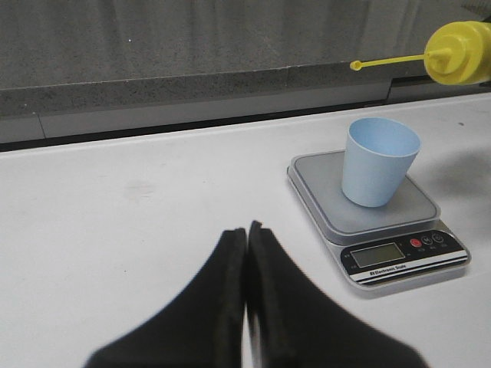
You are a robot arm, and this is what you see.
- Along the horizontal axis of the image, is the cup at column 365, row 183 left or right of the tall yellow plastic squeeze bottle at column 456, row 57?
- Left
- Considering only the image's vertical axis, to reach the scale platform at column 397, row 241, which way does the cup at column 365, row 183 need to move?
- Down
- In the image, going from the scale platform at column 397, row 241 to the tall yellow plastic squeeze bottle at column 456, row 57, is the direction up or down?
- Up
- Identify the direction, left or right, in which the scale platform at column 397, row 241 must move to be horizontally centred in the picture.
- Left
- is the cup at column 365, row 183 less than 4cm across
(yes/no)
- No
